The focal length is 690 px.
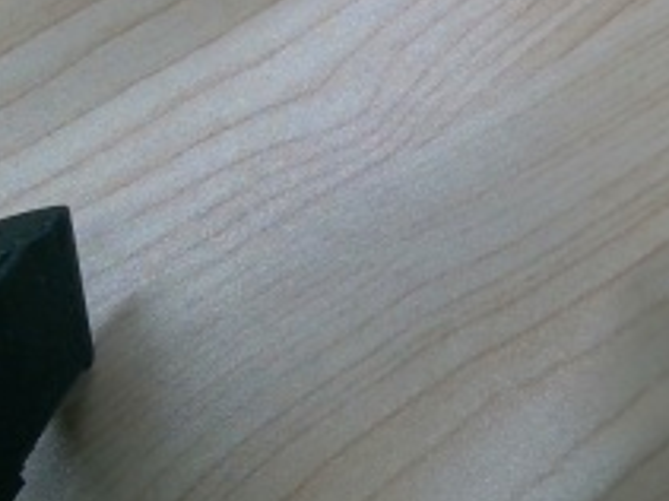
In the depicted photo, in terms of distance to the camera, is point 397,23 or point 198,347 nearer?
point 198,347

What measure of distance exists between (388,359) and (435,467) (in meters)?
0.016

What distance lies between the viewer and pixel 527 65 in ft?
0.386

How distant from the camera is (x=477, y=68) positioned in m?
0.118

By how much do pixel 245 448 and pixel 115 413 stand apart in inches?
0.75

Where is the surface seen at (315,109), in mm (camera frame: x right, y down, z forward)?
(-3, -24, 115)

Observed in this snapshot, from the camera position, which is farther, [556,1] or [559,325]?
[556,1]

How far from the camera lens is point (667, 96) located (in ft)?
0.375

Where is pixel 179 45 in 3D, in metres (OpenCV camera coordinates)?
(-0.027, -0.036, 0.121)

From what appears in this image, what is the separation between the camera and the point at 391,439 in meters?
0.094

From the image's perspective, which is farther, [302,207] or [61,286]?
[302,207]

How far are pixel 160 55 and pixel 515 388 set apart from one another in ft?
0.265

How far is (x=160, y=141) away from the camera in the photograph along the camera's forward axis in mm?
114

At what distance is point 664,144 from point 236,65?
0.239ft

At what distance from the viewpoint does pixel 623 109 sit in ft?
0.373

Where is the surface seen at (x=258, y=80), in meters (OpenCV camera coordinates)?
(-0.013, -0.029, 0.118)

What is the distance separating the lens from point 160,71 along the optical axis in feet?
0.391

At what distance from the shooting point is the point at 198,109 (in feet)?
0.381

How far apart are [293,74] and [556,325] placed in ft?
0.196

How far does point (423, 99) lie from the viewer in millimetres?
115

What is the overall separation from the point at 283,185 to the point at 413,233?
22mm
